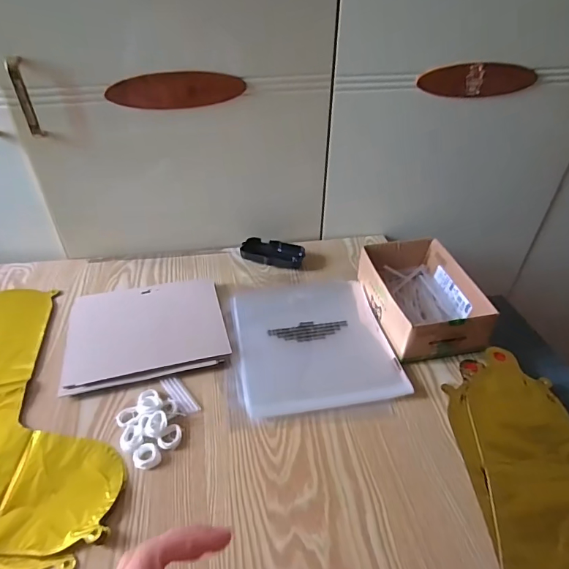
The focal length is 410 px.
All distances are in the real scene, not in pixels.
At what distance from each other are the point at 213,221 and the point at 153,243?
0.121 m

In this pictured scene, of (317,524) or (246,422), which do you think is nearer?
(317,524)

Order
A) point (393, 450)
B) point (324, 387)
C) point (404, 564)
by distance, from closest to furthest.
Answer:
point (404, 564) < point (393, 450) < point (324, 387)

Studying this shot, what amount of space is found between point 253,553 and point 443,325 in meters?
0.336

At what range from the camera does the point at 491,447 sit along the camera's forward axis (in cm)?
46.6

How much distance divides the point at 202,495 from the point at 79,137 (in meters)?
0.529

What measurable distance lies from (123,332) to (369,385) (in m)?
0.345

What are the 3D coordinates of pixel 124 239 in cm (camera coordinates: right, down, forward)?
(-28.2, -7.9, 71.5)

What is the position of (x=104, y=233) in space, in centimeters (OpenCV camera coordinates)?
(-31.1, -8.8, 70.0)

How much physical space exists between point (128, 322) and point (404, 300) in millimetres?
412

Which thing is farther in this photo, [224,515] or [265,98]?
[265,98]

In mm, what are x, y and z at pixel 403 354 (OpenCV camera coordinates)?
(155, 91, 540)

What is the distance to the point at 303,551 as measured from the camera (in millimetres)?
384

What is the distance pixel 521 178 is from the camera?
833 mm

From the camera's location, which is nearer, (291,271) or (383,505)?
(383,505)

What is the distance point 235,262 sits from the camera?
726 mm

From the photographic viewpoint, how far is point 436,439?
0.473 meters

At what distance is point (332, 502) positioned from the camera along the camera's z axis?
419 millimetres

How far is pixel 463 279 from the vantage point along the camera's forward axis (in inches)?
23.48

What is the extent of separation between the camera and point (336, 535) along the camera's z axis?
395 millimetres

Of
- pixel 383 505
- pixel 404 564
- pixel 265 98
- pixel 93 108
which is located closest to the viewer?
pixel 404 564

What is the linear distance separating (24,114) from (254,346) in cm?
45.5

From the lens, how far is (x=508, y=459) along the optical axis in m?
0.453
